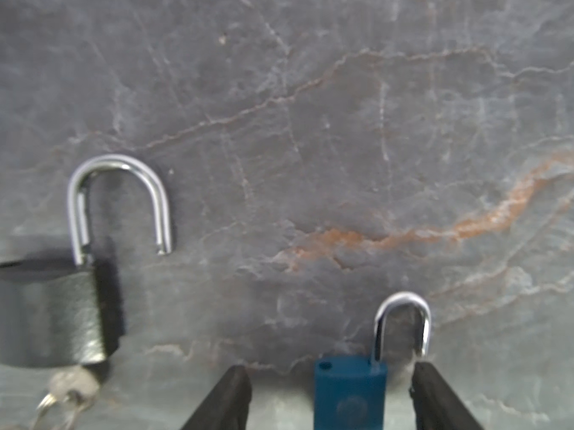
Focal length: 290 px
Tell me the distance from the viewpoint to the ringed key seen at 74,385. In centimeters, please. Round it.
10 centimeters
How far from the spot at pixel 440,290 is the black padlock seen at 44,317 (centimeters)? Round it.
12 centimeters
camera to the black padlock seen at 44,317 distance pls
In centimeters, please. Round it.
9 centimeters
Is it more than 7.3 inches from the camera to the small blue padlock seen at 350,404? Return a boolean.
false
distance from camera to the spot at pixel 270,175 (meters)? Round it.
0.09 meters
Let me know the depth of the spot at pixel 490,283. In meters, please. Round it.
0.09 meters
